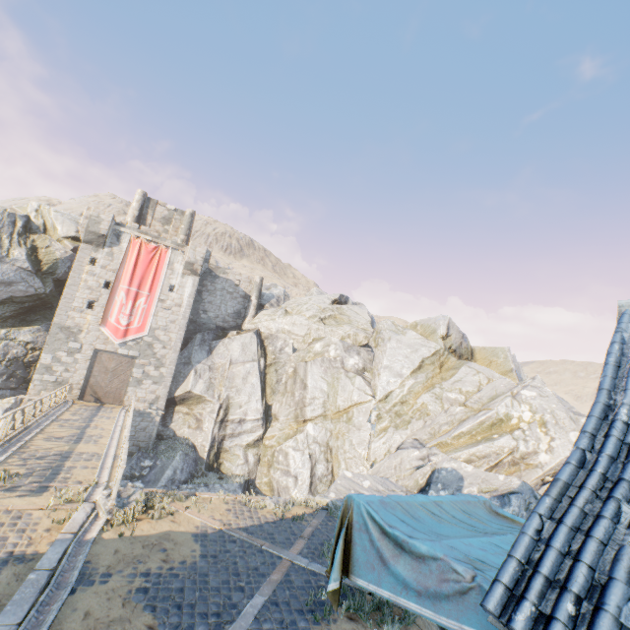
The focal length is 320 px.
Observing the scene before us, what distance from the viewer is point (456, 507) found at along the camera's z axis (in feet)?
18.3

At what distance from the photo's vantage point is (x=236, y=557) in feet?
26.9

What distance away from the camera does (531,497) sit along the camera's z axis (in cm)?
1309

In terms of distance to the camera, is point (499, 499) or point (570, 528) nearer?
point (570, 528)

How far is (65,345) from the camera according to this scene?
2359 centimetres

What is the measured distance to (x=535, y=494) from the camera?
1337 centimetres

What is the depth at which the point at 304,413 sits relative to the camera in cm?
2497

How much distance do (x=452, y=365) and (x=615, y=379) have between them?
23723mm

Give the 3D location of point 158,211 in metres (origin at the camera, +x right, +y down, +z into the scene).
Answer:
(-16.05, -10.68, 32.41)

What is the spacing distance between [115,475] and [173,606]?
6.76m

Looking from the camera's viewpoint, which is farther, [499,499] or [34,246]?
[34,246]

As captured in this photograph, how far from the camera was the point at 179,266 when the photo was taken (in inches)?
1101

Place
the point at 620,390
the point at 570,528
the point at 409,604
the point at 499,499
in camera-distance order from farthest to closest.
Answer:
the point at 499,499, the point at 409,604, the point at 620,390, the point at 570,528

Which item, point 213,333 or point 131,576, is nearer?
point 131,576

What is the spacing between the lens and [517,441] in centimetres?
1580

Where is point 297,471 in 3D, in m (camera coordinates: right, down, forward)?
(-1.22, 11.01, 22.22)

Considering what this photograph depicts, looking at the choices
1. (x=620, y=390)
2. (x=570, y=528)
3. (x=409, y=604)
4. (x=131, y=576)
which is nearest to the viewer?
(x=570, y=528)

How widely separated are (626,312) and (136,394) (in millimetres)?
29032

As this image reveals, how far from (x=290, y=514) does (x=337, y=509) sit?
183 centimetres

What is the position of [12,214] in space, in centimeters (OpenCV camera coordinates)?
(-2336, -779, 2431)

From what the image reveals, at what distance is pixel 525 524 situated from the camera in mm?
2539

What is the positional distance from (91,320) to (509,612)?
29.2 meters

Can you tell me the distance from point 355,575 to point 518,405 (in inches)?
665
